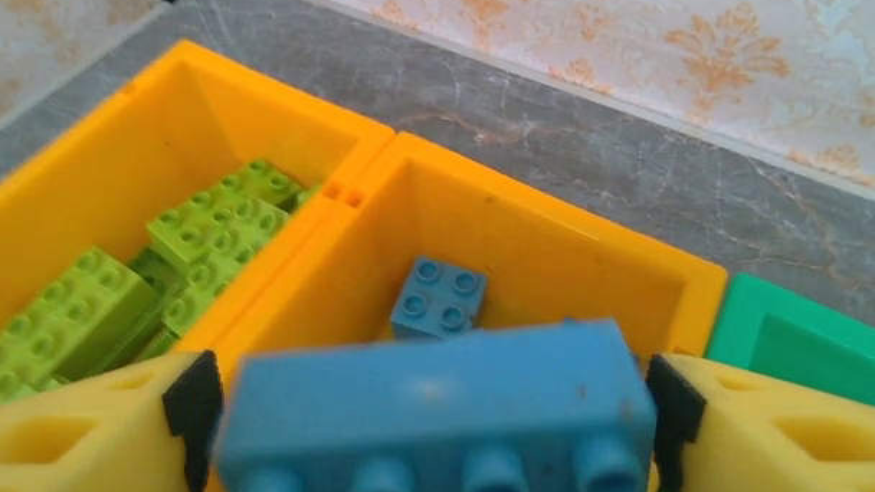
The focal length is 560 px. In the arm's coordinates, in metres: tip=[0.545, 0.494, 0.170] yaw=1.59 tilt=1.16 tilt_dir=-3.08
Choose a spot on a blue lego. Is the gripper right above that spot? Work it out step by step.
Blue lego: at (429, 404)
Spot straight below the gripper: (434, 380)
Offset right in the image ≈ 0.001 m
Offset up in the image ≈ -0.009 m
Image right, in the arm's axes = (cos(yaw), sin(yaw)) = (cos(1.59), sin(1.59)) = (-0.019, 1.000)
Image up, in the arm's axes = (-sin(yaw), cos(yaw)) = (-1.000, -0.019)
Move = offset right × image right + offset up × image up = 0.001 × (-0.019, 1.000) + (-0.009) × (-1.000, -0.019) = (0.009, 0.001) m
Target = tip + move = (0.545, 0.494) + (0.009, 0.001) = (0.554, 0.495) m
Length of the move = √(0.009² + 0.001²) = 0.009 m
Lined up (within 0.02 m)? 0.009 < 0.02, so yes
